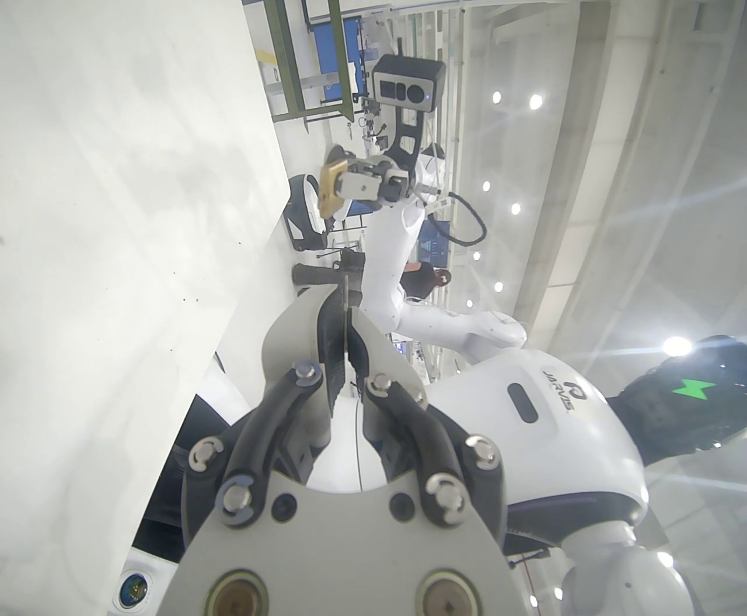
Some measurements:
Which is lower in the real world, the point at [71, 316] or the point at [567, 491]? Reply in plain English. It's the point at [71, 316].
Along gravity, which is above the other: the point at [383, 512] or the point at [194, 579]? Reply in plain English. It's the point at [383, 512].
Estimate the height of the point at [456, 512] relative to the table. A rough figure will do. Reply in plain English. It's 0.21m up.
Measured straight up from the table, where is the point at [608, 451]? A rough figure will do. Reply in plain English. Its height is 0.49m.
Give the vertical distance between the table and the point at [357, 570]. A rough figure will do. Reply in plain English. Its height is 0.19m.
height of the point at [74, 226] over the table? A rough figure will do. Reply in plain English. Its height is 0.00m.
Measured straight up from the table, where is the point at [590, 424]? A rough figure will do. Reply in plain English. Its height is 0.48m.
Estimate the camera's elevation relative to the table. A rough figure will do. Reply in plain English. The camera is at 0.20m.
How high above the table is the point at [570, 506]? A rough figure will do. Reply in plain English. Its height is 0.43m.
